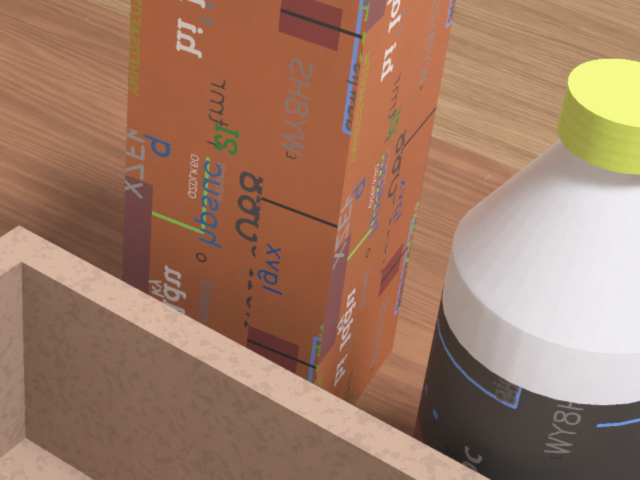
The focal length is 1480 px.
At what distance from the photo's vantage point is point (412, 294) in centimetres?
55.0

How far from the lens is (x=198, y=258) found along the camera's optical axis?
437mm

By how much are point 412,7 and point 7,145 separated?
0.823 feet

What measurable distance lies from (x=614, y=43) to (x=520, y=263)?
203.5 centimetres

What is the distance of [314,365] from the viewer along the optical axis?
0.439m

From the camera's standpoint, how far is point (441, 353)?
1.270 ft

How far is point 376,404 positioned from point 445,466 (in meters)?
0.124

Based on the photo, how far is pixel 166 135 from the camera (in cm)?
41.7

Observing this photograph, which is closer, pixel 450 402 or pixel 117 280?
pixel 450 402

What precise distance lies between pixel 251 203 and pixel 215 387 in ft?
0.175

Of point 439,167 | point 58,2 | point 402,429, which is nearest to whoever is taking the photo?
point 402,429

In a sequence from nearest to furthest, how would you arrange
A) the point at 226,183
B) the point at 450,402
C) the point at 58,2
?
the point at 450,402
the point at 226,183
the point at 58,2

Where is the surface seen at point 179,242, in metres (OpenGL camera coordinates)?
(-0.042, -0.001, -0.437)

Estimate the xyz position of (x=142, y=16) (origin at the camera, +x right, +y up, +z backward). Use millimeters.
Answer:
(-48, 60, -398)

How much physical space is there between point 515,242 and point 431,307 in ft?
0.617

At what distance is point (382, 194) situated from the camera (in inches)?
17.24

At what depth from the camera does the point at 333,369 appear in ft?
1.499

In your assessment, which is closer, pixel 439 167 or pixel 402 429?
pixel 402 429

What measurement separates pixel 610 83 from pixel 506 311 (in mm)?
60

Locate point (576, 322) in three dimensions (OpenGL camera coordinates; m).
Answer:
(0.061, -0.020, -0.351)

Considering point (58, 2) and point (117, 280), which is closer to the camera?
point (117, 280)

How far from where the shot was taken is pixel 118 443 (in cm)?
44.0

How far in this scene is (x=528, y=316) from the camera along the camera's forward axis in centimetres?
35.4
